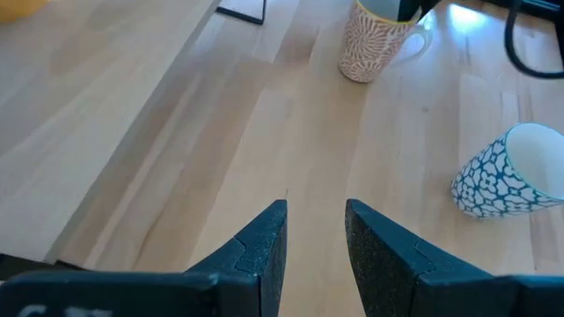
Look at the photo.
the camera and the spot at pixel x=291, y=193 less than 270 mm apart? nope
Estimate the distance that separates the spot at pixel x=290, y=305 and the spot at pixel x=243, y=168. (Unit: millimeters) 157 mm or so.
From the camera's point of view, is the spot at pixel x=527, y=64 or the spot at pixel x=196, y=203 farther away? The spot at pixel x=527, y=64 sits farther back.
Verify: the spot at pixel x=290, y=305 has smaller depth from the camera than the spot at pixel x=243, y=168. yep
